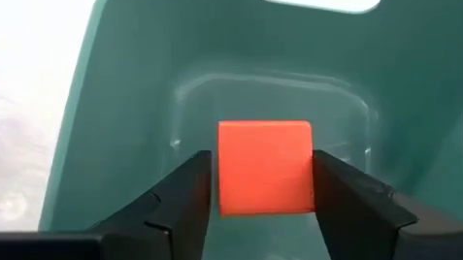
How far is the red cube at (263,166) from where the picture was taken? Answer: 9.9 cm
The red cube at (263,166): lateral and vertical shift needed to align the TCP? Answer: Left 0.2 cm, then up 0.6 cm
